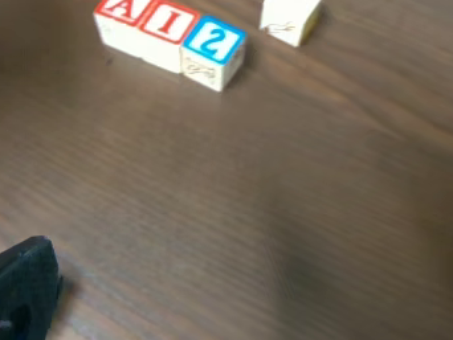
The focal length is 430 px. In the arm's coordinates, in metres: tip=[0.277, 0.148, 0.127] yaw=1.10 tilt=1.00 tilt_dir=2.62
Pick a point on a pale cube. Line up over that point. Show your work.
Pale cube: pixel (215, 45)
Where the gripper would land: (233, 333)
Error right in the image ≈ -0.019 m
Error up in the image ≈ 0.151 m
Image right, in the arm's axes = (cos(yaw), sin(yaw)) = (cos(1.10), sin(1.10)) = (0.454, 0.891)
Image up, in the arm's axes = (-sin(yaw), cos(yaw)) = (-0.891, 0.454)
Move = error right * image right + error up * image up = -0.019 * (0.454, 0.891) + 0.151 * (-0.891, 0.454) = (-0.143, 0.052) m
New position = tip + move = (0.277, 0.148) + (-0.143, 0.052) = (0.134, 0.200) m
Length of the move = sqrt((-0.143)^2 + 0.052^2) = 0.152 m
Lined up before the move (within 0.02 m)? 0.152 >= 0.02, so no
